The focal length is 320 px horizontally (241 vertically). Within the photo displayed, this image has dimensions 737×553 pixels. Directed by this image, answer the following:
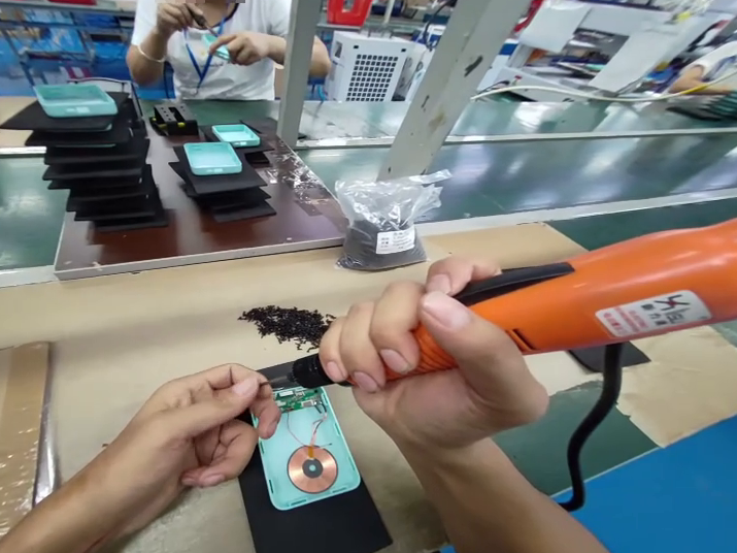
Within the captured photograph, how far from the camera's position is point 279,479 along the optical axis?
9.71 inches

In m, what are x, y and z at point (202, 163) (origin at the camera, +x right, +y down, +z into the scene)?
(-0.235, -0.216, 0.425)

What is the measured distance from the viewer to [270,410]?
0.747 ft

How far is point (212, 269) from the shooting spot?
0.407 metres

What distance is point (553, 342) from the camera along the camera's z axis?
0.481 feet

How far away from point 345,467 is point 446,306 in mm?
239

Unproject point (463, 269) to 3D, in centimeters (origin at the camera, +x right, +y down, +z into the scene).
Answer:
(4.0, -0.4, 15.7)

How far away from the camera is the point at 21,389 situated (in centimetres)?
23.0

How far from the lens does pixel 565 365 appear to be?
17.43 inches

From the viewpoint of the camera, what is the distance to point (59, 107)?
278mm

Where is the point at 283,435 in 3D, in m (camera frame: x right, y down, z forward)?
(-0.073, 0.184, 0.271)

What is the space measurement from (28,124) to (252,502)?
0.493 m

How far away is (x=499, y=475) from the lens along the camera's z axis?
19.2 cm

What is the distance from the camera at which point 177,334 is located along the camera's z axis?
317mm
